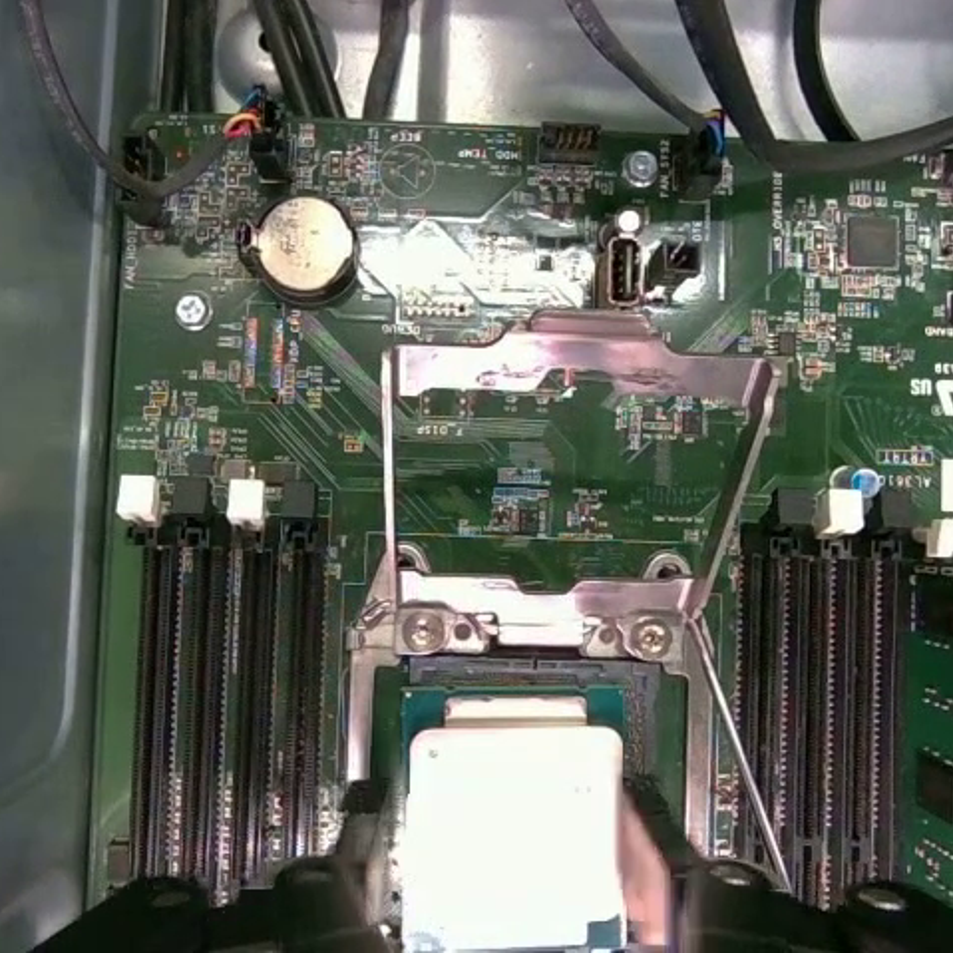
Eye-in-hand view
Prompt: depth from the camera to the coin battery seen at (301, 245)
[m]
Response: Roughly 0.163 m from the viewpoint.

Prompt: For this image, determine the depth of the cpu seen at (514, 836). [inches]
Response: 6.1 in.

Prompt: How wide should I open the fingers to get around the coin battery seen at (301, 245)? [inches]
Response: That'd be about 0.9 in.

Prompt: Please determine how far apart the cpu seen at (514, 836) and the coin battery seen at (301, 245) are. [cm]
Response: The distance is about 12.6 cm.

